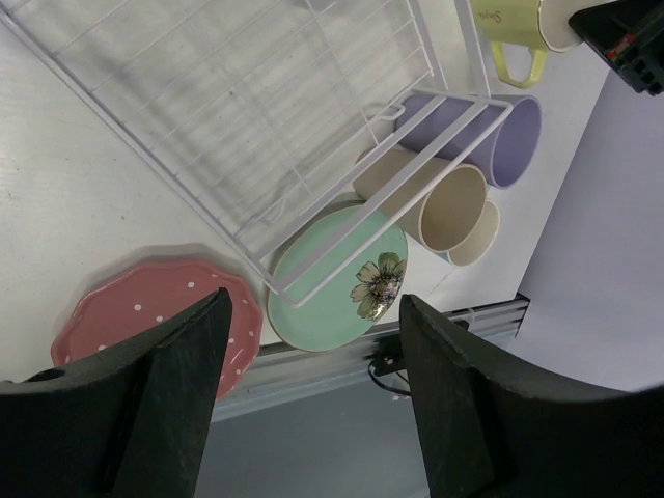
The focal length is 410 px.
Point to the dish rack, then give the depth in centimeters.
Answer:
(249, 114), 36.8 centimeters

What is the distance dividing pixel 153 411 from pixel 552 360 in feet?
2.84

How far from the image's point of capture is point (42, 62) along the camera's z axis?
27.8 centimetres

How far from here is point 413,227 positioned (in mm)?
371

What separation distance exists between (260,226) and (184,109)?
0.444 feet

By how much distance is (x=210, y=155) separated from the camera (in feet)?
1.20

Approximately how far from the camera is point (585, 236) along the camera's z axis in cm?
71.9

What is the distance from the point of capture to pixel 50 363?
36.8 centimetres

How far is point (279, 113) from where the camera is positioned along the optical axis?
15.05 inches

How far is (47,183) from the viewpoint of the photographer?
308 millimetres

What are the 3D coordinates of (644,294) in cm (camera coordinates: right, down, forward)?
(51.0, 6.9, 65.2)

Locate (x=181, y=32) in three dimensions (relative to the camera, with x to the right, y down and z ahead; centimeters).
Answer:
(-11.6, -17.0, 31.3)

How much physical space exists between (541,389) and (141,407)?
2.94 inches

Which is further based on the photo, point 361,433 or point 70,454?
point 361,433

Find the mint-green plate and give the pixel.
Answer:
(332, 285)

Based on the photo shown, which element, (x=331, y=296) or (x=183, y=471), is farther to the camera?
(x=331, y=296)

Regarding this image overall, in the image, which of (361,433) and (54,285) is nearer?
(54,285)

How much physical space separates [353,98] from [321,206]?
117 millimetres

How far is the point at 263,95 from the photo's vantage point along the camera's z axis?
1.204 feet
